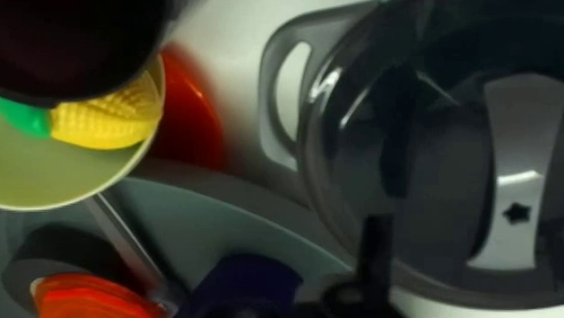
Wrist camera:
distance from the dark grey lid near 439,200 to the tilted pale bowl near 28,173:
14.2 cm
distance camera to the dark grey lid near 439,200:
16.7 cm
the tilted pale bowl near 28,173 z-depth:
23.7 cm
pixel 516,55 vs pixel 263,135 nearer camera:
Pixel 516,55
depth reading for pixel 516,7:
13.2 cm
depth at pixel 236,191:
26.6 cm
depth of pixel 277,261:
32.1 cm
